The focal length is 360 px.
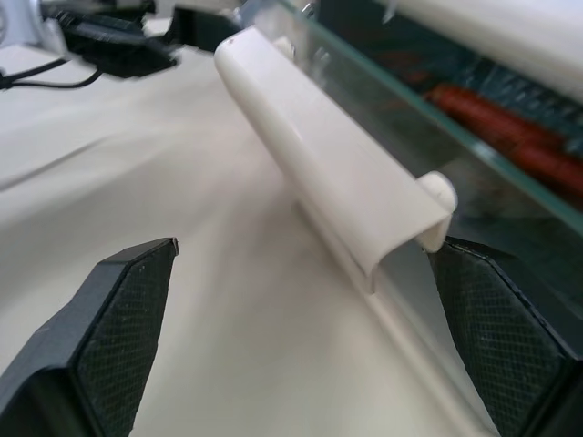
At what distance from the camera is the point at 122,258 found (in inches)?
3.08

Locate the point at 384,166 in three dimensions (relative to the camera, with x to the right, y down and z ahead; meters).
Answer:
(0.023, -0.012, 0.086)

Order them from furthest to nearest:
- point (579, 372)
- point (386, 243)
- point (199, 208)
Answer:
point (199, 208) → point (386, 243) → point (579, 372)

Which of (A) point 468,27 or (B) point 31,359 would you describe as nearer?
(B) point 31,359

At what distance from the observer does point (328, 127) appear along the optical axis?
9.7 centimetres

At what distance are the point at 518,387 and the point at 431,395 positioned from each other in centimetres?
16.3

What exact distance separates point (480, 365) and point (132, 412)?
0.071 metres

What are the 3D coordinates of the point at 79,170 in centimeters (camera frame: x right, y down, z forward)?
(-19.8, -4.6, 34.2)

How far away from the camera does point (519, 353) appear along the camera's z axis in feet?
0.203

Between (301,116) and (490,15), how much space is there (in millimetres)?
54

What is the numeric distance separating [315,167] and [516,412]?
0.065 meters

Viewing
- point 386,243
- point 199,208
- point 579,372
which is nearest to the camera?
point 579,372

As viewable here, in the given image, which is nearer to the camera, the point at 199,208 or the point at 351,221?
the point at 351,221

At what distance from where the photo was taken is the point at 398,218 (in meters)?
0.079

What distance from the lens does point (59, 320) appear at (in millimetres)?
61

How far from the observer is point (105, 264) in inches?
2.90

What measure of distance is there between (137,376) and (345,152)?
0.069 metres

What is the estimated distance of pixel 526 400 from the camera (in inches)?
2.39

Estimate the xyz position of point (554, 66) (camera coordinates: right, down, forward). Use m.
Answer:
(0.063, -0.035, 0.083)

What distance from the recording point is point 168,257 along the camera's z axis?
97 mm

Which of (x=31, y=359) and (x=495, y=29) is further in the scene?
(x=495, y=29)

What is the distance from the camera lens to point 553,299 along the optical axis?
64mm
